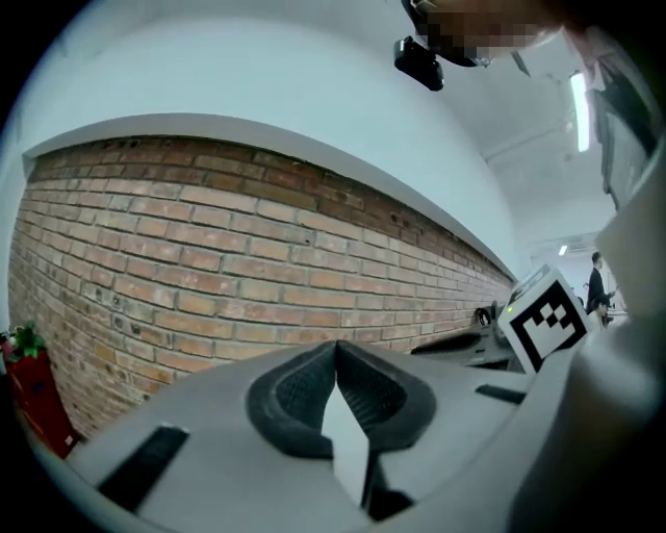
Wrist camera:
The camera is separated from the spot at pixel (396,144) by 47.3cm.
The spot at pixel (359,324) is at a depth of 50.3cm.
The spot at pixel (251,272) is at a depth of 38.6cm.
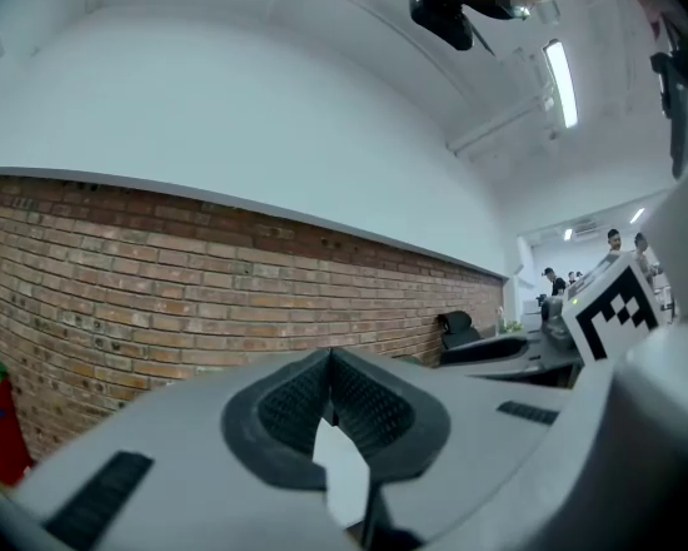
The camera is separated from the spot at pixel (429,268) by 134.4cm.
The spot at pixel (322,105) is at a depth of 80.1cm.
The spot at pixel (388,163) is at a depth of 103.0cm.
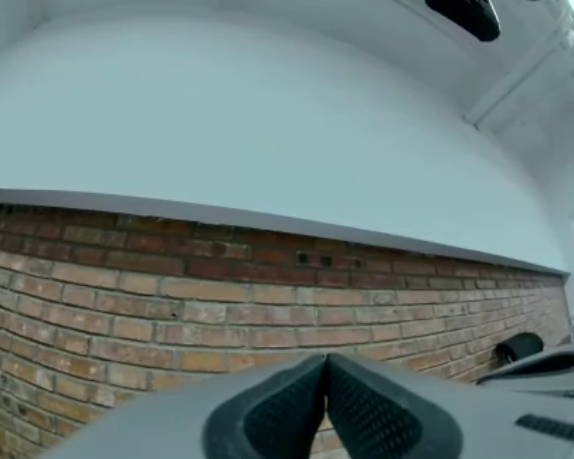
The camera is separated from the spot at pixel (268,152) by 60.0cm.
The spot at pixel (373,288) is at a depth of 63.1cm.
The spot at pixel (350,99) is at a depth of 88.4cm.
